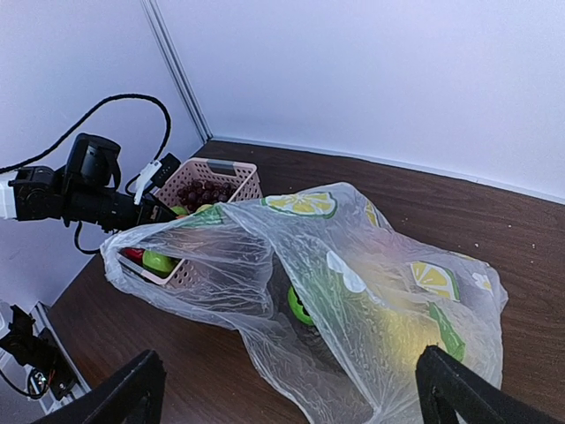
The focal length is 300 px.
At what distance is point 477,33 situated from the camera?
14.29 inches

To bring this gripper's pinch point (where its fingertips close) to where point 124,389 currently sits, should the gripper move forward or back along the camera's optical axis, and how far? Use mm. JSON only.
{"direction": "back", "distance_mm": 27}

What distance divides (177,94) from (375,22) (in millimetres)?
627

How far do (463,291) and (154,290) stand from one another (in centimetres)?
29.8

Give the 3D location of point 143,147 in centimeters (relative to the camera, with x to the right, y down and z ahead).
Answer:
(-41.2, -17.9, 78.1)

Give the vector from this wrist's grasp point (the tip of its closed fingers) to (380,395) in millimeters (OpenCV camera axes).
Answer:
(54, 56, 57)

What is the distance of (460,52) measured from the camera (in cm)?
40.4

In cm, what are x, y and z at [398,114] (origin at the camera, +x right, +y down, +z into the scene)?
(22.5, -19.3, 55.5)

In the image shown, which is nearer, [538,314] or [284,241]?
[284,241]

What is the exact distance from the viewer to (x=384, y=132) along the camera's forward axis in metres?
0.600

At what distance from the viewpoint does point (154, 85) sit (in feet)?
2.482

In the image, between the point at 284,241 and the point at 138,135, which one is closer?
the point at 284,241

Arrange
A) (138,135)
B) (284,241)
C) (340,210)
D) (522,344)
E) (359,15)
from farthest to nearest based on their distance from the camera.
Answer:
(138,135)
(359,15)
(522,344)
(340,210)
(284,241)

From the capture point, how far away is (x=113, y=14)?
22.69 inches

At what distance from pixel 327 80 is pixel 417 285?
1.623ft

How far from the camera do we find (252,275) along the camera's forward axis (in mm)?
315

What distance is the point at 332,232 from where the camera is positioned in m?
0.220

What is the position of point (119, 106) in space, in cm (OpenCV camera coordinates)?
(-44.8, -27.8, 68.4)

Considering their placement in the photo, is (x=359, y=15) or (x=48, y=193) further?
(x=359, y=15)

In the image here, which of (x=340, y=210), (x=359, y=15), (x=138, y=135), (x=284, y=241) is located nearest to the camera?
(x=284, y=241)

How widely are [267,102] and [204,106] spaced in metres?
0.248

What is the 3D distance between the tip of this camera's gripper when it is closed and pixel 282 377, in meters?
0.227

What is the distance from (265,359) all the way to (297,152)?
54.0 cm

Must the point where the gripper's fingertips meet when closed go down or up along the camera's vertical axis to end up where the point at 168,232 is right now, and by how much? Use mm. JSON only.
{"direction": "up", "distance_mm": 35}

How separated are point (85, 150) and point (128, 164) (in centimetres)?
44.8

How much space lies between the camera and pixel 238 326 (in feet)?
0.980

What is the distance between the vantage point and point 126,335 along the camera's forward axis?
46.7 centimetres
